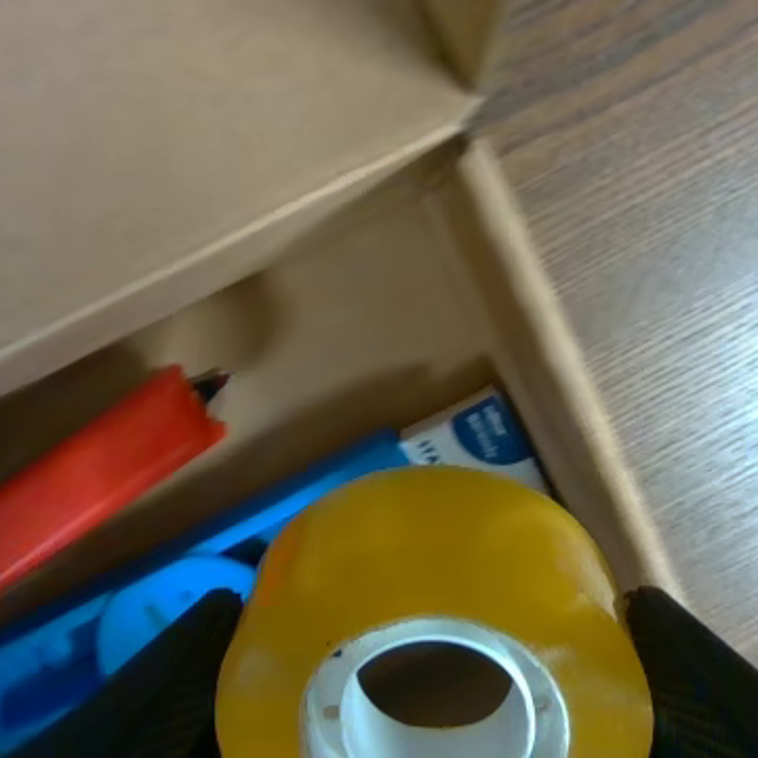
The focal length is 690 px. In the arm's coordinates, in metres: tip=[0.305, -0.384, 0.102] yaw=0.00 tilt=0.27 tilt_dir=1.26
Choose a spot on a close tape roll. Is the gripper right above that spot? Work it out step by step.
Close tape roll: pixel (432, 559)
Where the gripper would land: (412, 436)
Error right in the picture ≈ -0.002 m
Error up in the picture ≈ 0.019 m (measured in the arm's xy plane; from this camera angle, the point appears below the landing spot)
Picture right, in the arm's axes = (cos(yaw), sin(yaw)) = (cos(0.00), sin(0.00)) = (1.000, 0.000)
Picture up, in the arm's axes = (-sin(yaw), cos(yaw)) = (0.000, 1.000)
Move = error right × picture right + error up × picture up = -0.002 × (1.000, 0.000) + 0.019 × (0.000, 1.000) = (-0.002, 0.019) m
Target = tip + move = (0.305, -0.384) + (-0.002, 0.019) = (0.303, -0.365) m
Distance to move = √((-0.002)² + 0.019²) = 0.019 m
Lined up (within 0.02 m)? 0.019 < 0.02, so yes
